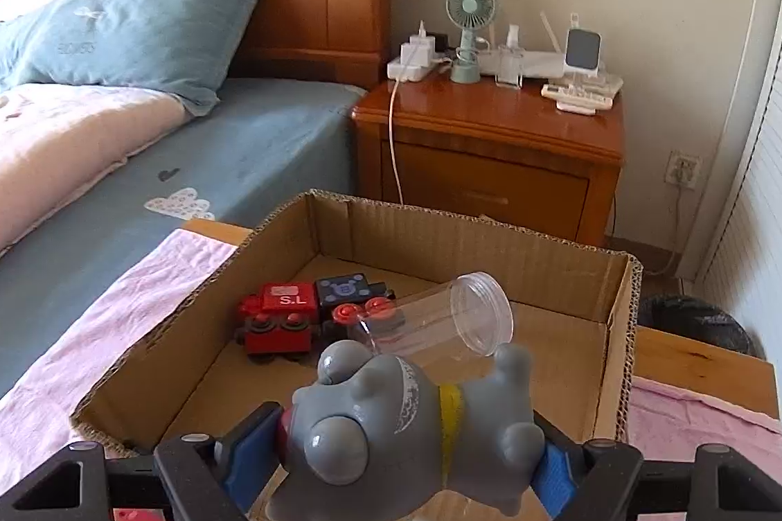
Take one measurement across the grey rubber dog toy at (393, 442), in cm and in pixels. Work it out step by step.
True size ≈ 5.5 cm
Endpoints: (287, 440), (544, 446)
Size in pixels = √((544 - 287)² + (446 - 440)²) = 257 px
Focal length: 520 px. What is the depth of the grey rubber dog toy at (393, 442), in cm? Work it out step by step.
Distance from the camera = focal length × true size / size in pixels = 520 × 5.5 / 257 = 11.1 cm
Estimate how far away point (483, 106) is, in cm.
87.2
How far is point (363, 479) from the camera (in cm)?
10.5
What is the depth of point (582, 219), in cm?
85.6
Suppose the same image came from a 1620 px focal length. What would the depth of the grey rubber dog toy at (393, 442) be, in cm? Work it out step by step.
Distance from the camera = focal length × true size / size in pixels = 1620 × 5.5 / 257 = 34.7 cm
